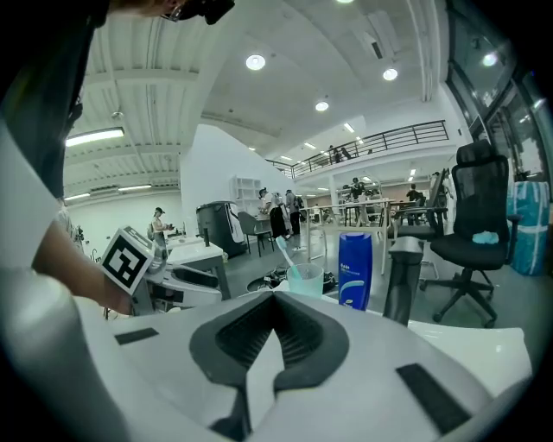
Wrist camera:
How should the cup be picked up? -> Gently by its sides, keeping it upright.
I'm trying to figure out if pixel [345, 300] or pixel [300, 270] is closer to the camera. Which? -> Pixel [345, 300] is in front.
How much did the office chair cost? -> I can't tell from the photo.
Is the cup at [308, 280] farther from the camera than pixel [253, 182], or is it the other way around? -> Pixel [253, 182] lies farther out.
Say how far pixel [253, 182] is from the cup at [308, 280]. Roughly is fine. -> ~380 cm
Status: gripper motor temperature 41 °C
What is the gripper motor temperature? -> 41 °C
At what distance from the camera does pixel [278, 188] appear? Roughly is fine. -> It's 451 cm away.
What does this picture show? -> A wide view from a gripper of a large indoor workspace, with a toothbrush in a cup and a blue bottle nearby, an office chair, and people in the background.
